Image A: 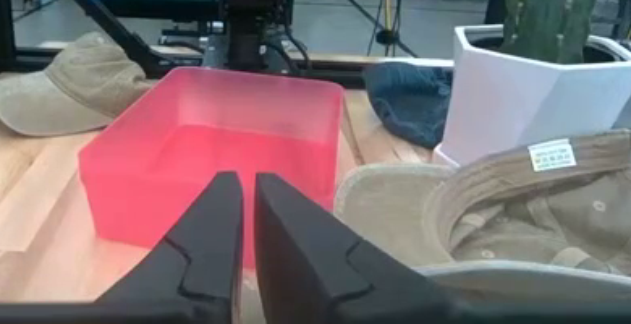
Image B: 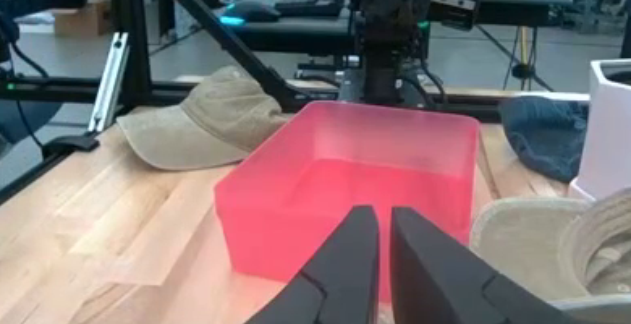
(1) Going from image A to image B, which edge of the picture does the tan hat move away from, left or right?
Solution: left
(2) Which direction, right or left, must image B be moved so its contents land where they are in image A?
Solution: left
